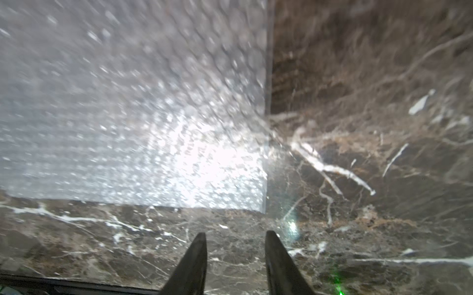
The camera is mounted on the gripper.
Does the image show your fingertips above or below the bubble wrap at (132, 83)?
Below.
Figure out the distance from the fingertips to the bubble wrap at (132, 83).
125 millimetres.
